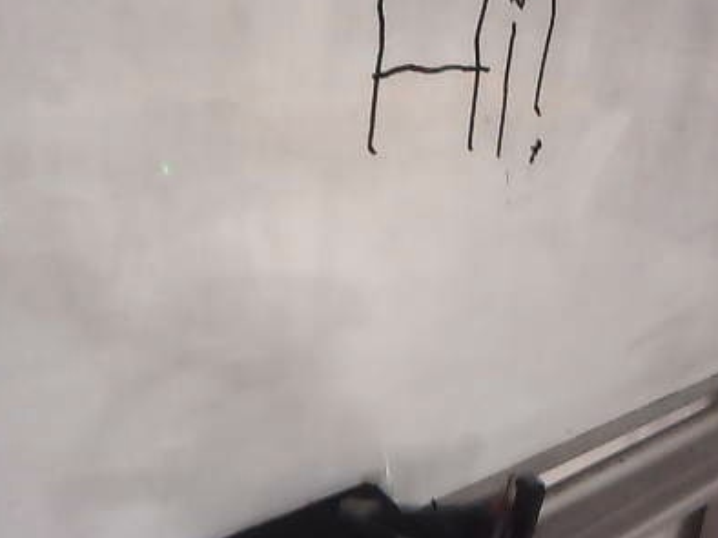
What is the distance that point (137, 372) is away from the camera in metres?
0.367

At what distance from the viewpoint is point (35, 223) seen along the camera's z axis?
0.316 m

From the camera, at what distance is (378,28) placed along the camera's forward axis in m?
0.383

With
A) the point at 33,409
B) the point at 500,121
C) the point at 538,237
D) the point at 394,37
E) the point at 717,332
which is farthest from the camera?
the point at 717,332

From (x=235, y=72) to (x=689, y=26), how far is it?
32.4 centimetres

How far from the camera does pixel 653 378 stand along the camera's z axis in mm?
670

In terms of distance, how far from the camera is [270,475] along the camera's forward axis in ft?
1.445

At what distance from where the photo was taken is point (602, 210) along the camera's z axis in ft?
1.783

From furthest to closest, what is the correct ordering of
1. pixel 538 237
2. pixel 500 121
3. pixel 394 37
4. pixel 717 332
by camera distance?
pixel 717 332
pixel 538 237
pixel 500 121
pixel 394 37

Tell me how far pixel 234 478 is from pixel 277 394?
0.049m

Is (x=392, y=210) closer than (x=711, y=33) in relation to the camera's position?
Yes

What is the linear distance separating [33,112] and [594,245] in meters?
0.376

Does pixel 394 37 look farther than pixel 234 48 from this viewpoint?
Yes

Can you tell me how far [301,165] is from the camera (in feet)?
1.259

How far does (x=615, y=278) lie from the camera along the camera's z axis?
1.911 feet

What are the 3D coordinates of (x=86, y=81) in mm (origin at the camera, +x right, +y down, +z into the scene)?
(-102, -70, 309)

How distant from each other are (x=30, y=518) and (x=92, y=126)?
0.570ft

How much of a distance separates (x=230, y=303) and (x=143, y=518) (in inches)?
4.50

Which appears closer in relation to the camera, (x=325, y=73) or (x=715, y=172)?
(x=325, y=73)

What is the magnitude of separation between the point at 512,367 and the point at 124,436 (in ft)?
0.884

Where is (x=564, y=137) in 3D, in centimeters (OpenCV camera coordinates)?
(12.1, -7.8, 49.3)

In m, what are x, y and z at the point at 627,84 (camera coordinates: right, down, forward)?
(0.164, -0.112, 0.512)

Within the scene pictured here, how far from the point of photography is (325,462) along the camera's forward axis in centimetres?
46.5
